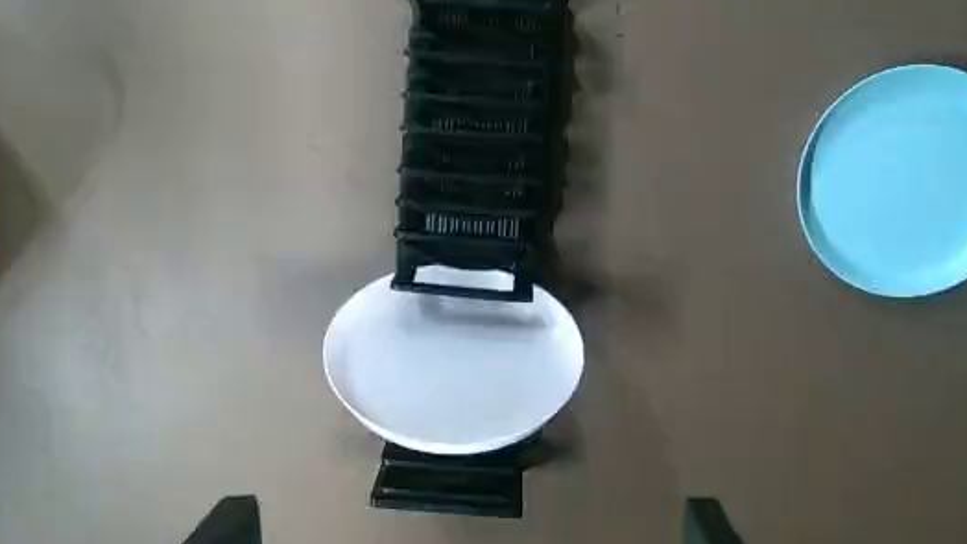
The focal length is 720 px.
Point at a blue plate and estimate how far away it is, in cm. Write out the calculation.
Position in the image: (912, 185)
Edges: (914, 65), (914, 295)
Size in the image = 295 - 65 = 230 px
True size ~ 18.5 cm
Depth = focal length * true size / size in the image = 720 * 18.5 / 230 = 57.9 cm
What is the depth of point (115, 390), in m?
0.615
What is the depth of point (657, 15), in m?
0.558
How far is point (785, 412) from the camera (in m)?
0.615
